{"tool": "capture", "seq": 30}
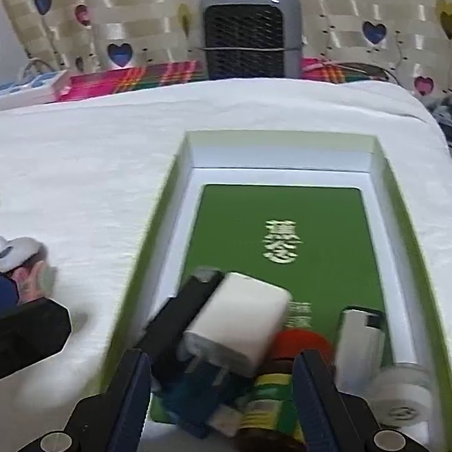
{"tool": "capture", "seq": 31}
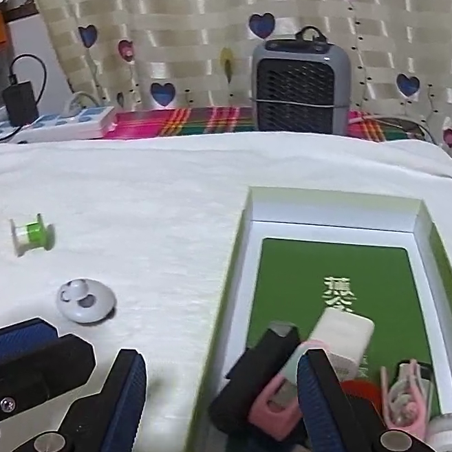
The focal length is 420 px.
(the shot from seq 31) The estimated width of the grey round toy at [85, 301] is 42 millimeters.
